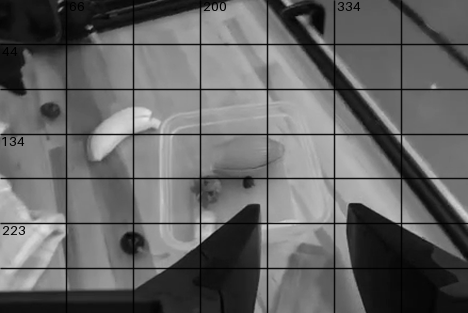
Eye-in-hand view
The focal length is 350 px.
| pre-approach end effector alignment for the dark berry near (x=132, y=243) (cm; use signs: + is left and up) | [17, -16] |
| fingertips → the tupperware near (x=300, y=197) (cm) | 32 |
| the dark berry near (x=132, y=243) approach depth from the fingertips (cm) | 22 |
